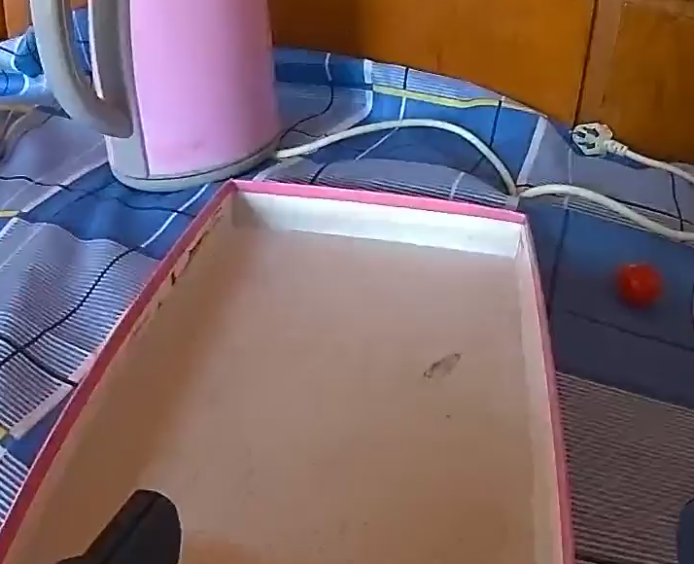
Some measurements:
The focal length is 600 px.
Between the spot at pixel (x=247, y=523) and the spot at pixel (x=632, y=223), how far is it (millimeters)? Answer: 312 mm
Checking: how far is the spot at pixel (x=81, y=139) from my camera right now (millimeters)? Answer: 520 mm
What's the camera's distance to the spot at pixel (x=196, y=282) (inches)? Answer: 12.5 in
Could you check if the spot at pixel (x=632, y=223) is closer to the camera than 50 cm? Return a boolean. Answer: true
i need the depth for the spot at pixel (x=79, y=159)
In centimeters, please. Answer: 48.6 cm
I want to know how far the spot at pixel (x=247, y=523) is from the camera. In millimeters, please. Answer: 209 mm
